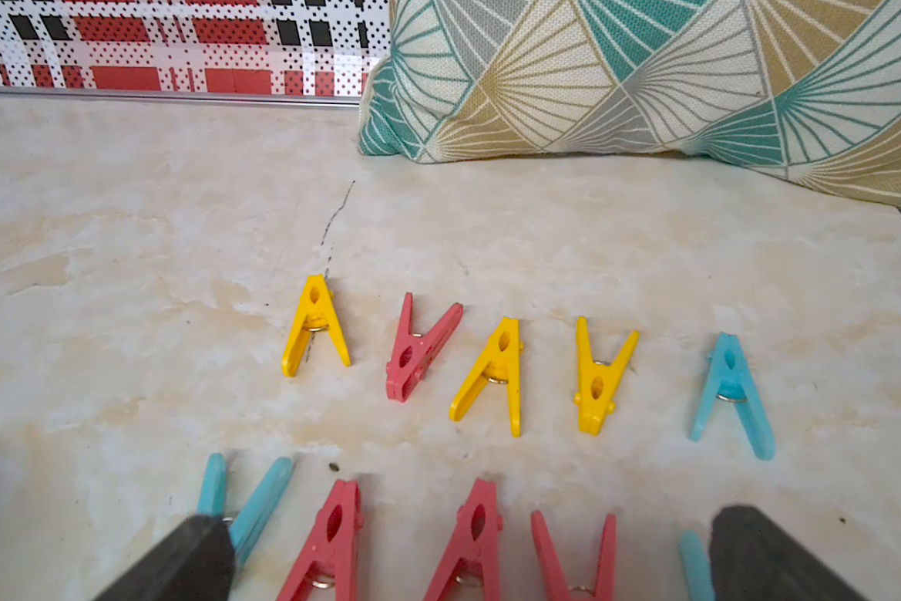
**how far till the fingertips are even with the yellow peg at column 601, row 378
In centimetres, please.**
12.0 cm

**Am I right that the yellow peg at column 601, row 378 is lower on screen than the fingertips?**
no

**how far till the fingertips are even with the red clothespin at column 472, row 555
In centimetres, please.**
5.3 cm

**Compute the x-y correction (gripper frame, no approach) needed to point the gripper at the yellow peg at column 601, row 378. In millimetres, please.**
60 mm right and 58 mm down

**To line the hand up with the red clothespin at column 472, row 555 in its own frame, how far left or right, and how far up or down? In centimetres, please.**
0.3 cm right and 7.5 cm down

